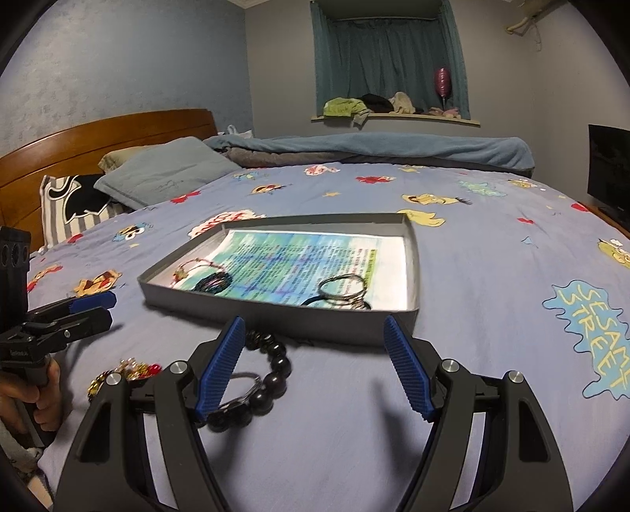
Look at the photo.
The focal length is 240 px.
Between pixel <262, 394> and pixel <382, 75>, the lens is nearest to pixel <262, 394>.
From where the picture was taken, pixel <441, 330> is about 0.159 meters away.
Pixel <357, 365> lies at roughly 0.147 meters from the camera.
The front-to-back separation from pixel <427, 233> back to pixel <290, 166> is 0.849 meters.
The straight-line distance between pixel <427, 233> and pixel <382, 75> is 2.804 meters.
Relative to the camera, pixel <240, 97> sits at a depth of 1.967 meters.
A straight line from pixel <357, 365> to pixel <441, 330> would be 0.071 meters long.
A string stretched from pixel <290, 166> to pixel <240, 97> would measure 1.527 meters.
